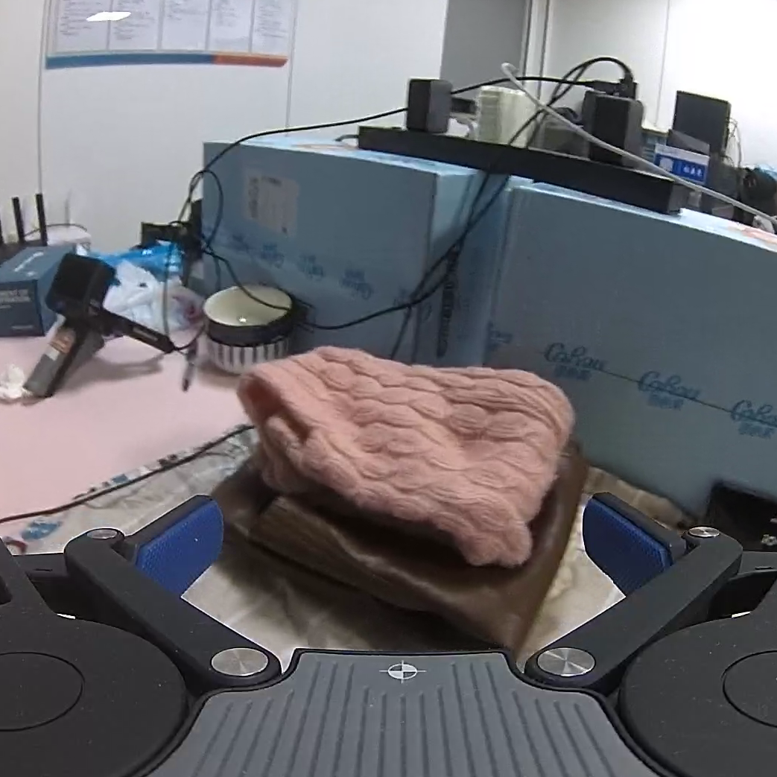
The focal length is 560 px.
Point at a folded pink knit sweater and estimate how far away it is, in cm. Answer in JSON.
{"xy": [410, 439], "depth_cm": 36.2}
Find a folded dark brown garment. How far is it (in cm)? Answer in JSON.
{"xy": [418, 567], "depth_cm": 32.3}
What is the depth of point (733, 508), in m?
0.435
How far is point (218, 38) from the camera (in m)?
1.936
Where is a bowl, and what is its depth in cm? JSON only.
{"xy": [246, 327], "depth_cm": 65.0}
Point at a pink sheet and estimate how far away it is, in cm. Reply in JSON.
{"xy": [106, 417], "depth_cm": 56.2}
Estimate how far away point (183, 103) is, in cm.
195.0
